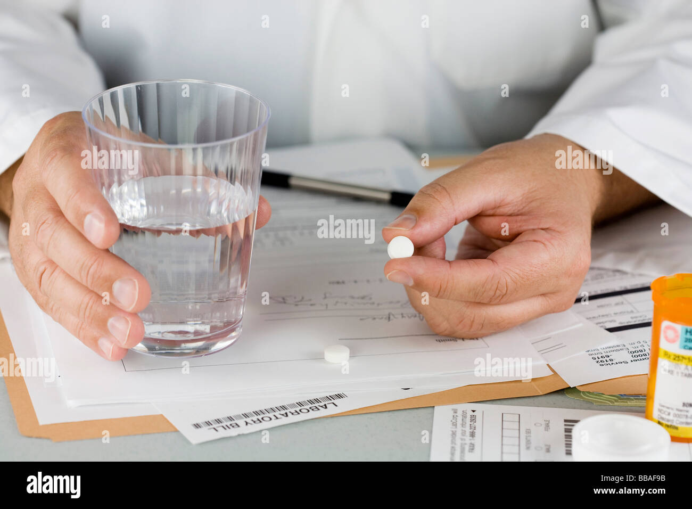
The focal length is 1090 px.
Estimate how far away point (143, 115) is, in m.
0.435
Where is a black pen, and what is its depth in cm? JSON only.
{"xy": [335, 188], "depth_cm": 61.0}
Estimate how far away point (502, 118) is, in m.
0.696
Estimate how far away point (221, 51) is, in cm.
64.0
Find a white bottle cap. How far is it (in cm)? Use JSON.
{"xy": [619, 439], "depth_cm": 38.9}
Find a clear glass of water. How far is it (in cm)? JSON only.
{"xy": [182, 202], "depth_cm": 41.4}
